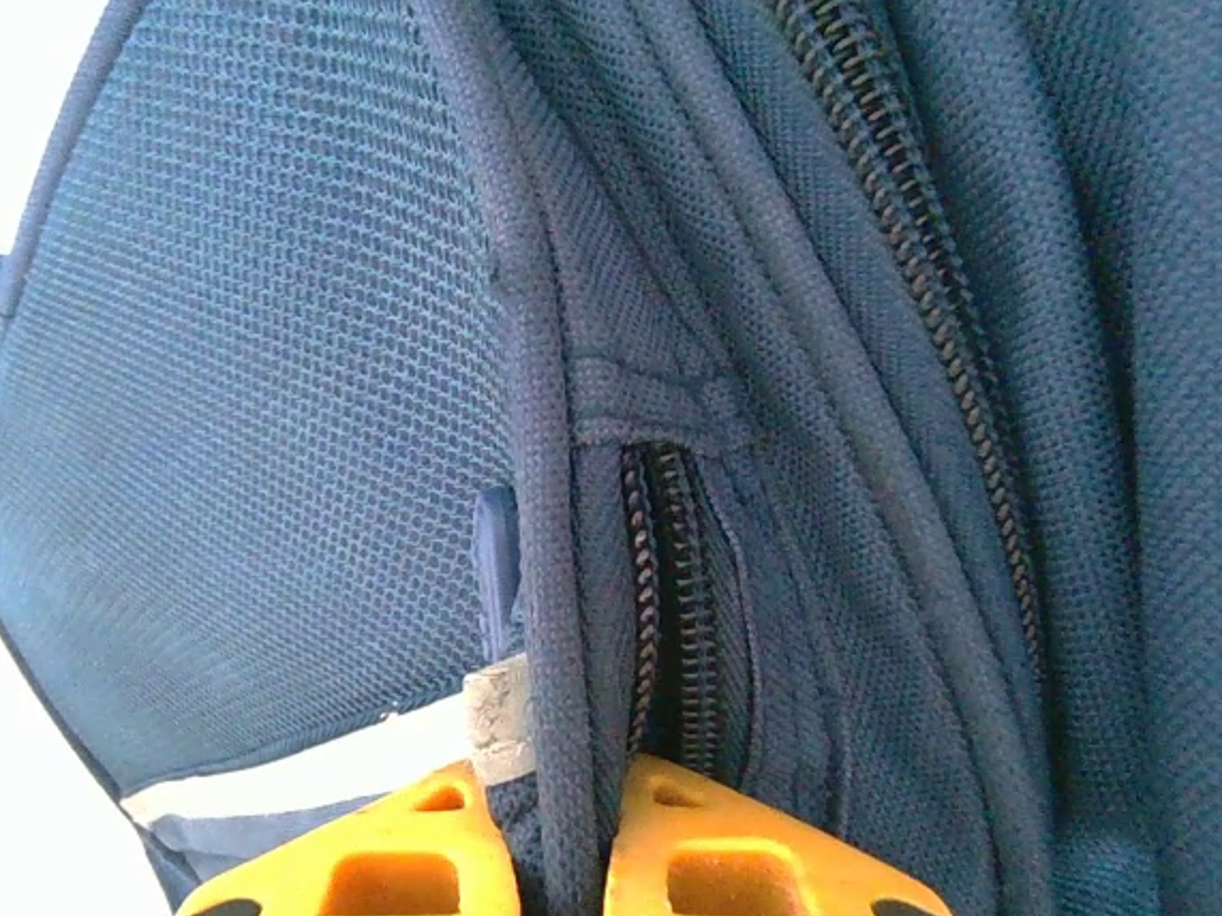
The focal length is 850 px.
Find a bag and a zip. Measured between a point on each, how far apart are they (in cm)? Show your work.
Bag: pixel (760, 358), depth ≈ 8.7 cm
Zip: pixel (675, 715), depth ≈ 8.8 cm
Offset across the image ≈ 3.8 cm
Depth offset = 8.8 - 8.7 = 0.1 cm
Distance = √(offset across the image² + depth offset²) = √(3.8² + 0.1²) = 3.8 cm
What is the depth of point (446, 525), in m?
0.091
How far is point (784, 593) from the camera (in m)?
0.090
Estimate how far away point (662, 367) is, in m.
0.081
